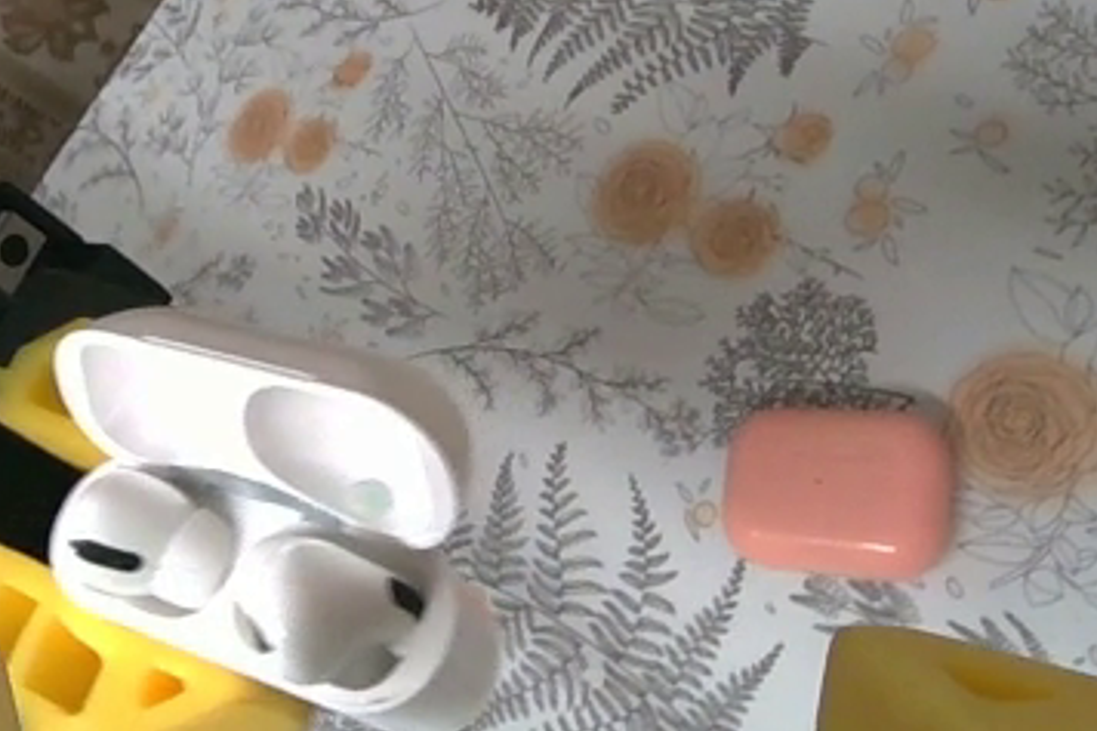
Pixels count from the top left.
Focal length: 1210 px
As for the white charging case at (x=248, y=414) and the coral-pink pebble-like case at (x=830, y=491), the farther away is the coral-pink pebble-like case.
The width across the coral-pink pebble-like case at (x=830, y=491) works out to 5.8 centimeters.
